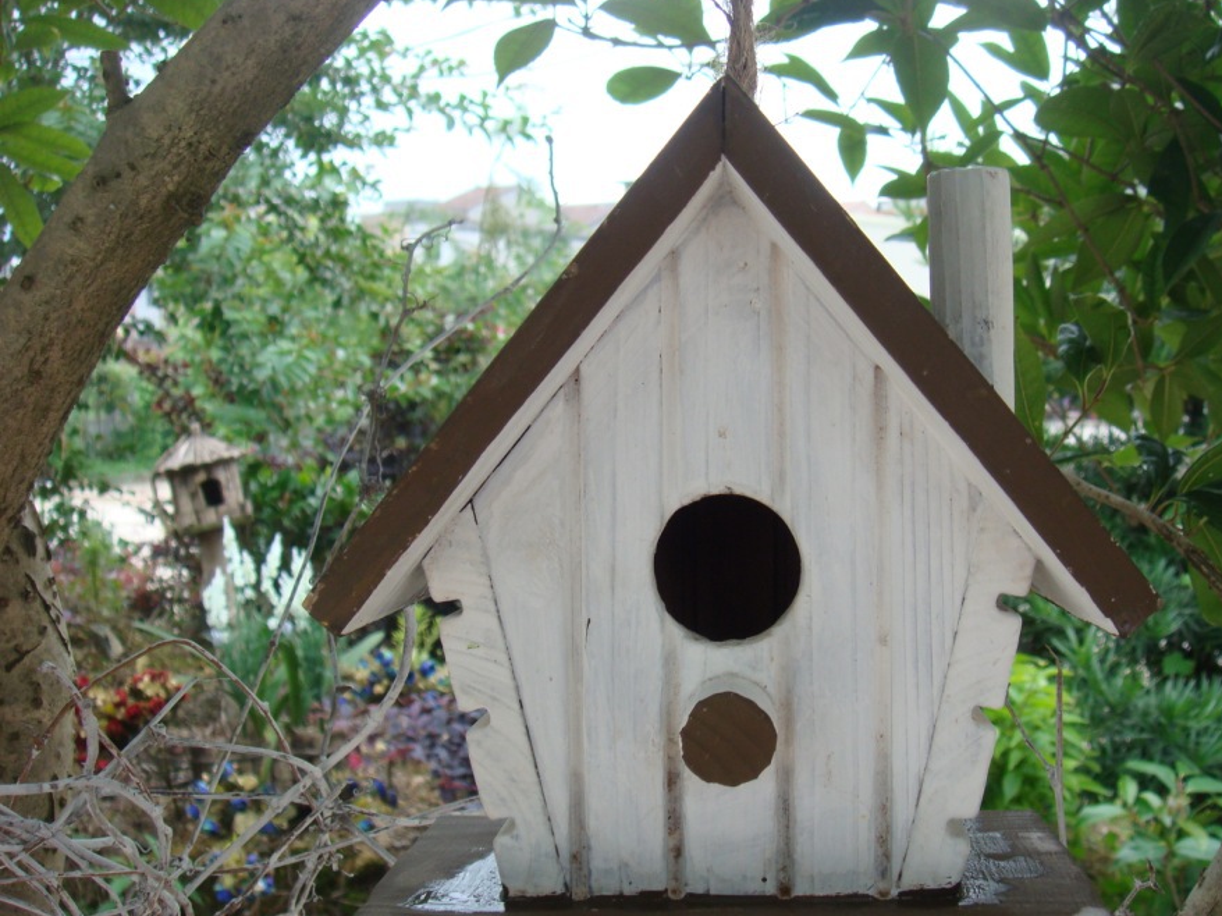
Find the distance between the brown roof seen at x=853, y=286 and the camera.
17.2 inches
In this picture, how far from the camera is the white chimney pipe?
19.5 inches
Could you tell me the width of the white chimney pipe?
0.8 inches
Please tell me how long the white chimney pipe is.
2.4 inches
